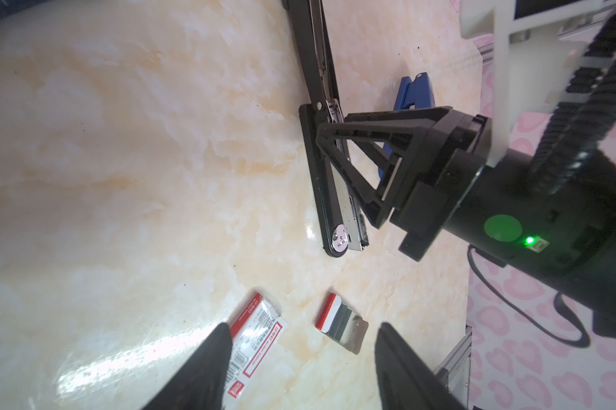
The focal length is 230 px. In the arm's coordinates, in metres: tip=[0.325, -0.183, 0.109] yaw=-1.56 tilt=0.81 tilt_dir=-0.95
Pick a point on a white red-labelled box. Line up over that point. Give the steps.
White red-labelled box: at (256, 337)
Where the gripper would land: (209, 274)
Offset right in the picture ≈ 0.032 m
Offset up in the picture ≈ -0.052 m
Picture right, in the arm's axes = (cos(yaw), sin(yaw)) = (cos(-1.56), sin(-1.56)) = (0.011, -1.000)
Picture up, in the arm's axes = (-sin(yaw), cos(yaw)) = (1.000, 0.011)
Move = offset right × picture right + offset up × picture up = 0.032 × (0.011, -1.000) + (-0.052) × (1.000, 0.011) = (-0.052, -0.033) m
Goal = tip + move = (0.325, -0.183) + (-0.052, -0.033) = (0.273, -0.216) m
Distance to move = √((-0.052)² + (-0.033)²) = 0.062 m
Lined up to begin with (within 0.02 m)? 0.062 ≥ 0.02, so no
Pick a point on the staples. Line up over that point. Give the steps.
Staples: at (349, 325)
Where the gripper would land: (209, 274)
Offset right in the picture ≈ 0.157 m
Offset up in the picture ≈ -0.089 m
Picture right, in the arm's axes = (cos(yaw), sin(yaw)) = (cos(-1.56), sin(-1.56)) = (0.011, -1.000)
Picture up, in the arm's axes = (-sin(yaw), cos(yaw)) = (1.000, 0.011)
Move = offset right × picture right + offset up × picture up = 0.157 × (0.011, -1.000) + (-0.089) × (1.000, 0.011) = (-0.087, -0.158) m
Goal = tip + move = (0.325, -0.183) + (-0.087, -0.158) = (0.238, -0.341) m
Distance to move = √((-0.087)² + (-0.158)²) = 0.180 m
Lined up to begin with (within 0.02 m)? 0.180 ≥ 0.02, so no
